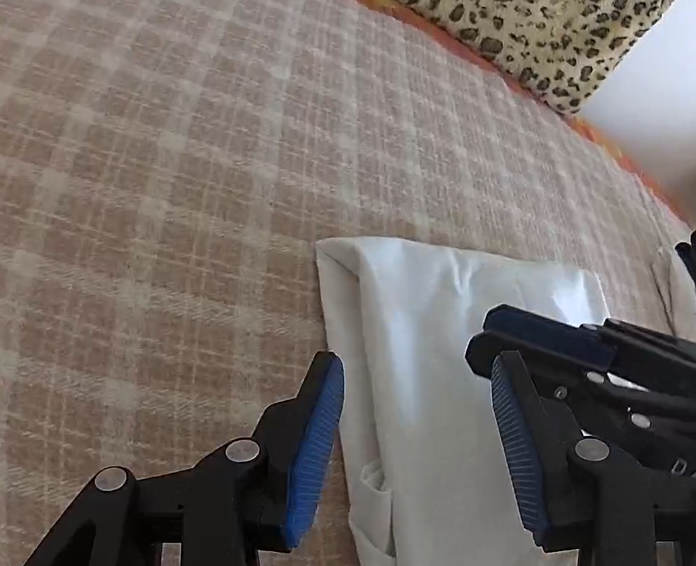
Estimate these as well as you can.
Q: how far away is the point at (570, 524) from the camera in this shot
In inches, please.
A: roughly 2.4 inches
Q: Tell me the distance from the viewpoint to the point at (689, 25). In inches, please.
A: roughly 16.8 inches
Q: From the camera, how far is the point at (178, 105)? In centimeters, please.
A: roughly 19.6 centimeters
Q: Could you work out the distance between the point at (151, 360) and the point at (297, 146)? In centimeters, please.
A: roughly 13.0 centimeters
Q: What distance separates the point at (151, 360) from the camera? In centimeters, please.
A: roughly 14.8 centimeters
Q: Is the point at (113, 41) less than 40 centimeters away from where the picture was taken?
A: yep
